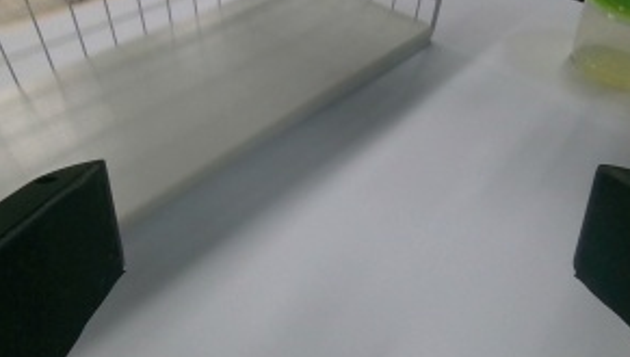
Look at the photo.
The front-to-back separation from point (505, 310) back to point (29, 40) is 5.5 inches.
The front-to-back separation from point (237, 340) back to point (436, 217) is 2.4 inches.
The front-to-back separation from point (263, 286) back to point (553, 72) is 6.5 inches.
